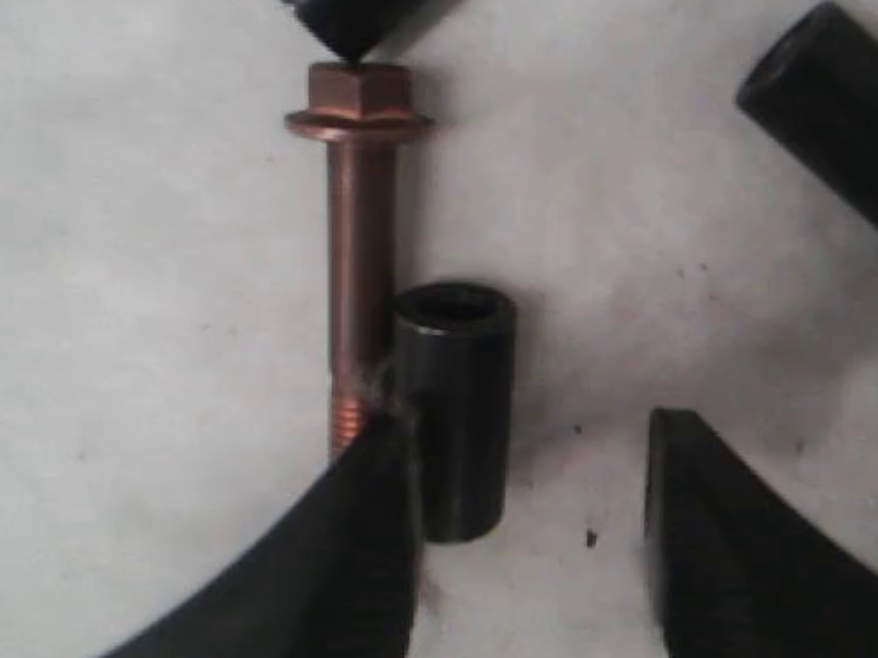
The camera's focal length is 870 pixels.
Input: How wide is the black sleeve at pixel (456, 408) where the fingers would close on it? Tell me briefly.
Output: 0.014 m, roughly.
Input: Say how far the copper bolt at pixel (364, 250) is from the black sleeve at pixel (456, 408). Tell me briefly.
Output: Straight line: 0.026 m.
Input: What is the longest measurement of the black sleeve at pixel (456, 408)? Tell me briefly.
Output: About 0.037 m.
Input: What's the depth of the black sleeve at pixel (456, 408) in this frame? Tell me briefly.
Output: It's about 0.121 m away.
